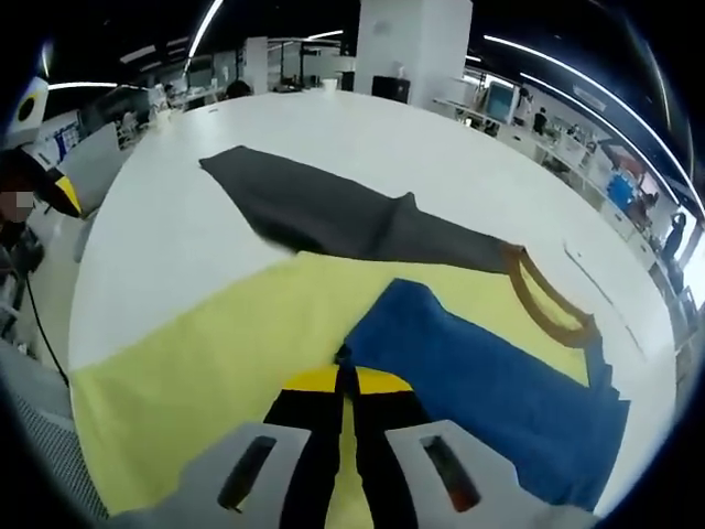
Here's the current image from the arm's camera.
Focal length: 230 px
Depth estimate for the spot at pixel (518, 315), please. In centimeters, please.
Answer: 15.1 cm.
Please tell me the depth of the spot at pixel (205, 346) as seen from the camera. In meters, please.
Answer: 0.120 m.
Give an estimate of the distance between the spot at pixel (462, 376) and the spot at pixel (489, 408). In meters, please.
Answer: 0.030 m.
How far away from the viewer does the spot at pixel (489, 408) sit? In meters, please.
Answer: 0.101 m.
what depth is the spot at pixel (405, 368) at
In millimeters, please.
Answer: 121 mm.
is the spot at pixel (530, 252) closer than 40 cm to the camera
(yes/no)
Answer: Yes.
